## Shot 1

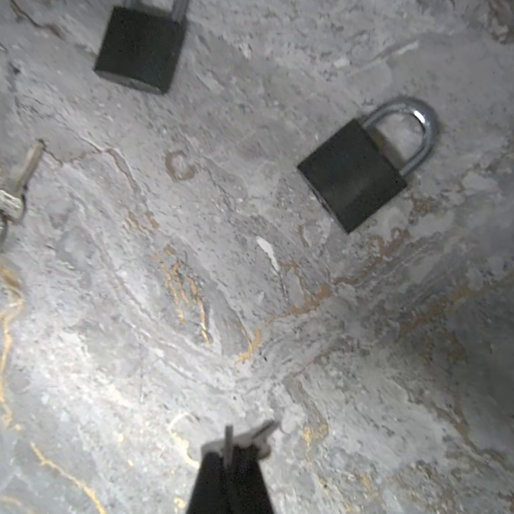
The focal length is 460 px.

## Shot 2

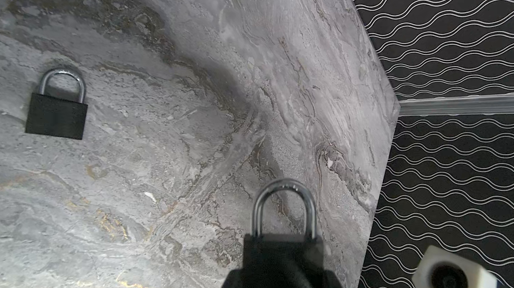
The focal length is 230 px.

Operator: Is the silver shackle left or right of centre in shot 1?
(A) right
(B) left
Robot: (A) right
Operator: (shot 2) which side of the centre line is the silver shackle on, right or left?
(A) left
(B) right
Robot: (A) left
